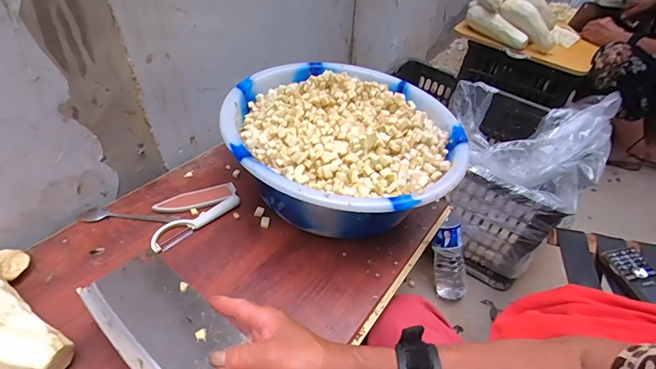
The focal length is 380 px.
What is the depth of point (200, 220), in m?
0.535
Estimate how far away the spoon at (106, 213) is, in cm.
53.5
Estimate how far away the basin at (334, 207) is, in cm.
60.8
